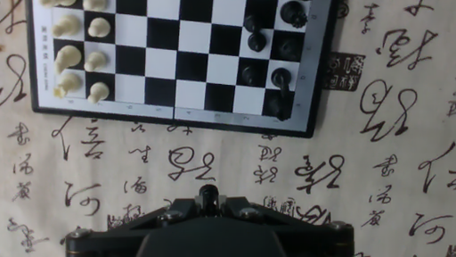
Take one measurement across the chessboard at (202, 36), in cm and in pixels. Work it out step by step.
Physical span ≈ 22.0 cm
Endpoints: (28, 36), (331, 36)
Span in the image = 331 − 28 = 303 px
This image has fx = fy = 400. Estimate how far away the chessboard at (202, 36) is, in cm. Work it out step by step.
Distance from the camera = focal length × physical span ÷ span in the image = 400 × 22.0 ÷ 303 = 29.0 cm
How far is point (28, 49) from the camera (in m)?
0.299
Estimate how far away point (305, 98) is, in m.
0.303
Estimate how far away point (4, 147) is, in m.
0.339
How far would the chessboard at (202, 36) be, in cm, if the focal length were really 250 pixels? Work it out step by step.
Distance from the camera = focal length × physical span ÷ span in the image = 250 × 22.0 ÷ 303 = 18.2 cm
